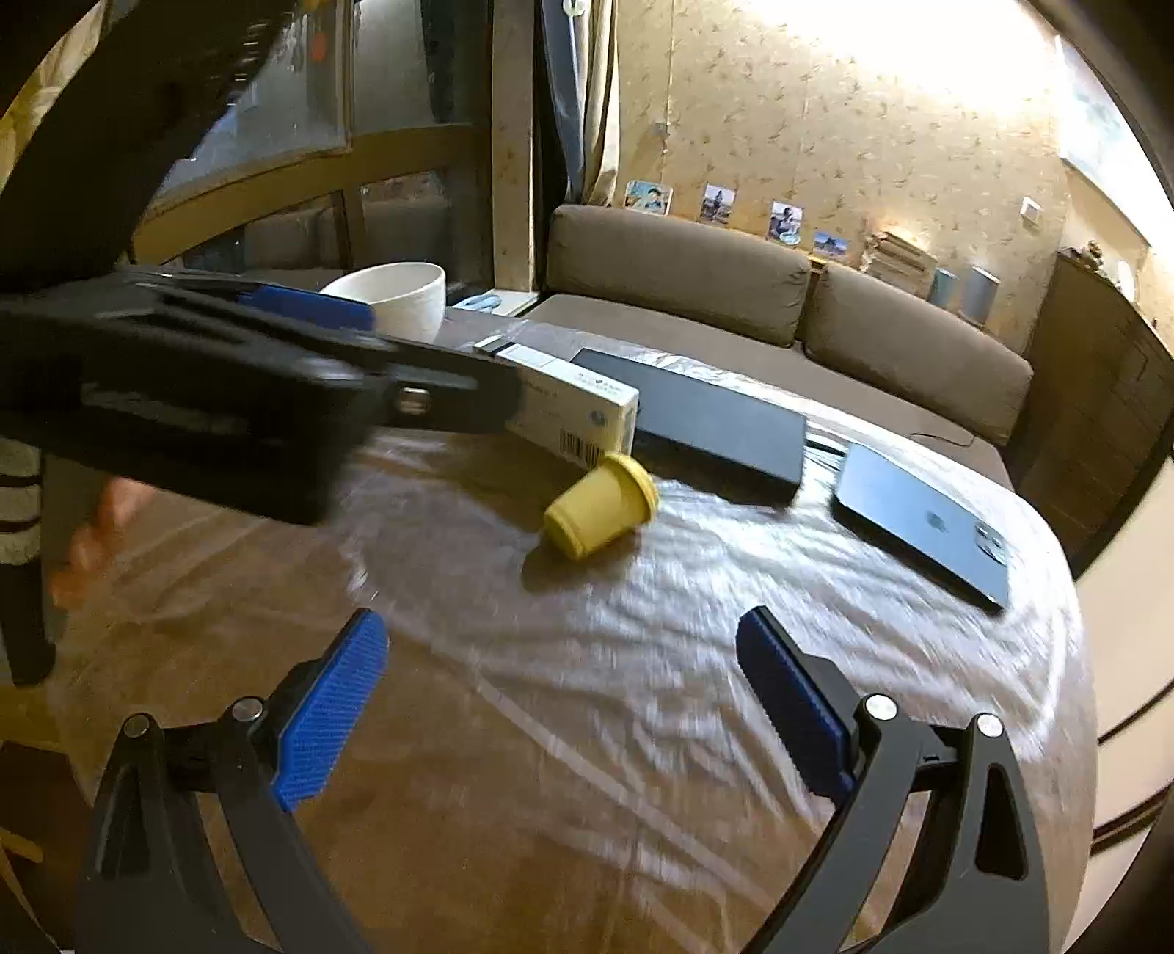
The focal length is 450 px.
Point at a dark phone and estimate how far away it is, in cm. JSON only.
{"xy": [925, 522], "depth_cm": 21.0}
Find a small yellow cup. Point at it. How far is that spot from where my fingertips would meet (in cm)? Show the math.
Where the fingertips would meet: at (570, 622), depth ≈ 12.9 cm
Small yellow cup: at (599, 511), depth ≈ 19.1 cm
Ahead = object depth − fingertip depth = 19.1 − 12.9 = 6.2 cm
Right of the fingertips ≈ 1.3 cm
Down from the fingertips ≈ -3.1 cm
Distance = √(ahead² + right² + down²) = √(6.2² + 1.3² + (-3.1)²) = 7.1 cm
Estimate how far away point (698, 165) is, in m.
1.36
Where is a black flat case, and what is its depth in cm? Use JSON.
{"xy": [712, 426], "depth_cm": 24.7}
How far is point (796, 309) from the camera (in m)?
1.31
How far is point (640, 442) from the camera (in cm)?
24.7
